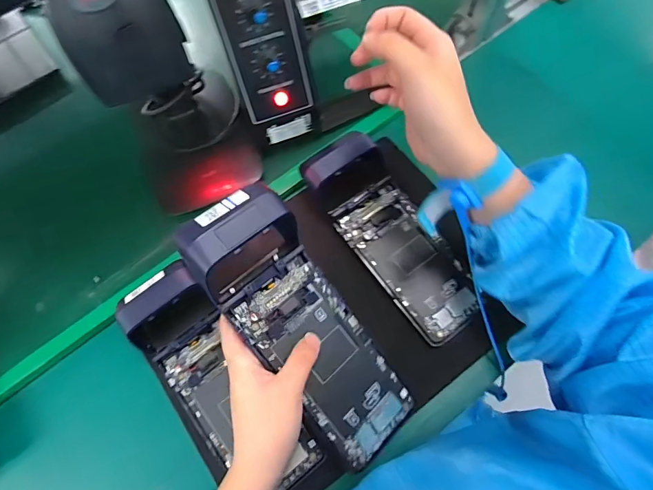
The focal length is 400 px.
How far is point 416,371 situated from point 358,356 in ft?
0.272

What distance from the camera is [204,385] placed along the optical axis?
1.202ft

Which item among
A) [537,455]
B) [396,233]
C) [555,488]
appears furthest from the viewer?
[396,233]

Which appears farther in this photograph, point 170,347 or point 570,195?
point 170,347

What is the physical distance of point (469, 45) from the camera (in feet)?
1.642

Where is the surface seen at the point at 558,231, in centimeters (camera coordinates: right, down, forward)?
(17.1, -1.0, 29.3)

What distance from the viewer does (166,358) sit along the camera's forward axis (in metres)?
0.374

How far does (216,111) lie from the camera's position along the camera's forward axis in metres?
0.456

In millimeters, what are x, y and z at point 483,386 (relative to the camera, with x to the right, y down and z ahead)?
(154, 139, 390)

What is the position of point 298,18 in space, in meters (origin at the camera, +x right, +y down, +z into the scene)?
(-0.024, -0.197, 0.348)

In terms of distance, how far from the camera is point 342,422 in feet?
0.995

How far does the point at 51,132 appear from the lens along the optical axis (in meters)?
0.538

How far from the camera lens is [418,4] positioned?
523 millimetres

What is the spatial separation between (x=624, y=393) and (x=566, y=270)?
84mm

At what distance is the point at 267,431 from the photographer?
0.895ft

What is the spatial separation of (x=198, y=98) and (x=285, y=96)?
12.9 centimetres

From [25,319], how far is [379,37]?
1.379 ft

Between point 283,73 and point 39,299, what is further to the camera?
point 39,299

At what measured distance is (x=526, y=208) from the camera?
0.278m

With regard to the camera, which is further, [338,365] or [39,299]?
[39,299]

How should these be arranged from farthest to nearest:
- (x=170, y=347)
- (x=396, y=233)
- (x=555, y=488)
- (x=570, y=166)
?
1. (x=396, y=233)
2. (x=170, y=347)
3. (x=570, y=166)
4. (x=555, y=488)

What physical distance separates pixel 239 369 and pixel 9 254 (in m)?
0.333

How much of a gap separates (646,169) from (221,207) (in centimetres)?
113.6
